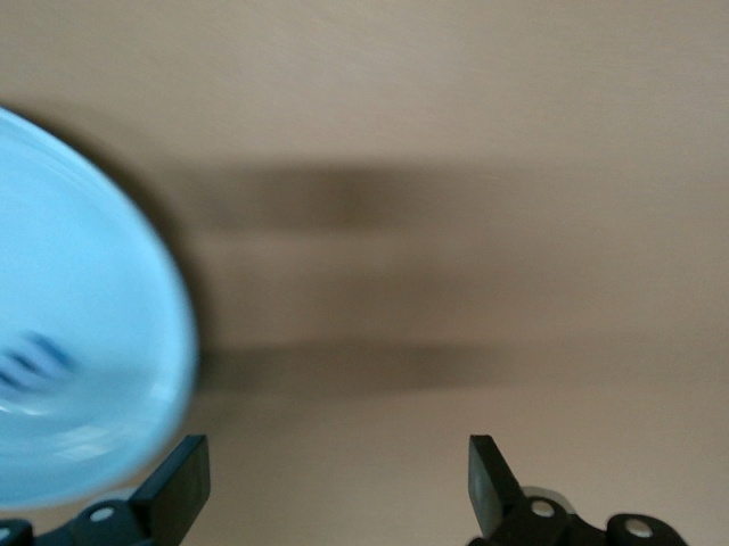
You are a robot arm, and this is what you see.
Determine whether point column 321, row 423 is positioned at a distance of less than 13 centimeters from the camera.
No
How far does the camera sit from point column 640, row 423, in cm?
Roughly 25.9 centimeters
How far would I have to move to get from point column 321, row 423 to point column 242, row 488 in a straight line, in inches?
Roughly 2.6 inches
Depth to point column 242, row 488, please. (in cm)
Roughly 25.7 centimeters
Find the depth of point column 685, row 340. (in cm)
Roughly 24.2 centimeters
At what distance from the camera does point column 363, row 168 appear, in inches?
Roughly 7.9 inches
